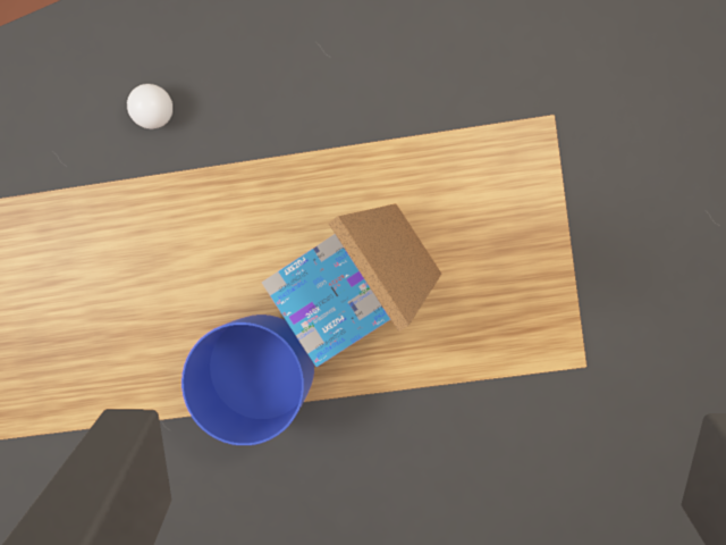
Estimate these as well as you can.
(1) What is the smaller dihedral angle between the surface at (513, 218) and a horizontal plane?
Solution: 0°
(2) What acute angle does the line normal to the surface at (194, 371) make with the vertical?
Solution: 89°
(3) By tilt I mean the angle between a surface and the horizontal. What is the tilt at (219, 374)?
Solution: 0°
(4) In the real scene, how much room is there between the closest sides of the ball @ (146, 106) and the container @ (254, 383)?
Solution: 8 inches
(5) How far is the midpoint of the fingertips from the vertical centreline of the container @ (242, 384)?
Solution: 6 inches
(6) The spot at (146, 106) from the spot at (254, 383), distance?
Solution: 11 inches
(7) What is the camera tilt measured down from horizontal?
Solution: 86°
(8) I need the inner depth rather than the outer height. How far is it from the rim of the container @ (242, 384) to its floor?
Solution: 3 inches
